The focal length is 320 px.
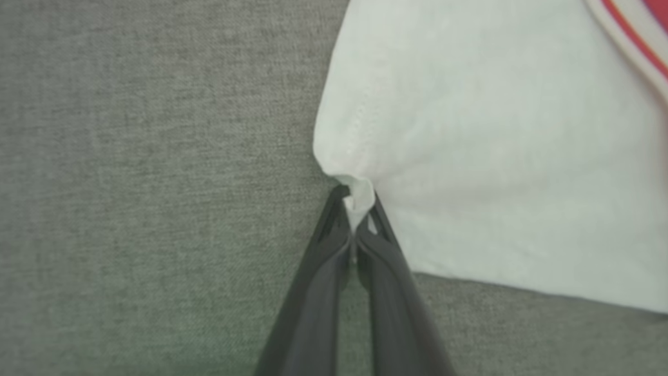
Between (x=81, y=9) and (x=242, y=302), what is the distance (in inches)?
4.13

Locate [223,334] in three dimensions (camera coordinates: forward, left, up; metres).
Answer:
(0.095, 0.033, -0.043)

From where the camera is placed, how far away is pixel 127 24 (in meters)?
0.10

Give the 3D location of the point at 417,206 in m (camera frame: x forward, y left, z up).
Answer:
(0.092, -0.024, -0.005)

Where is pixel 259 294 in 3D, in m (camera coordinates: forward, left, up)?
(0.095, 0.022, -0.031)

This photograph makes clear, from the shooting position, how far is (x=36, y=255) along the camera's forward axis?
0.09 m

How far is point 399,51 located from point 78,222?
110 mm

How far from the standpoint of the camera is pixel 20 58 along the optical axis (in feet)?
0.31

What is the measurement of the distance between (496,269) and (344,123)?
0.06 metres

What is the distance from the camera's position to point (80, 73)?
0.09 m

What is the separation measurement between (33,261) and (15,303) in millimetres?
15

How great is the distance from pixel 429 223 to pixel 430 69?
4.6 centimetres

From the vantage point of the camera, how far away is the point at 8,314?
0.311 ft

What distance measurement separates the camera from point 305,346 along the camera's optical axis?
6.0cm

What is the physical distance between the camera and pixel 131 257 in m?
0.09

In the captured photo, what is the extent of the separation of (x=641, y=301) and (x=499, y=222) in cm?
5.3

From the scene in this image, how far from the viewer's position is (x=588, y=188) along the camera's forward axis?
9.5 cm

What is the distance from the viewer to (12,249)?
94 mm
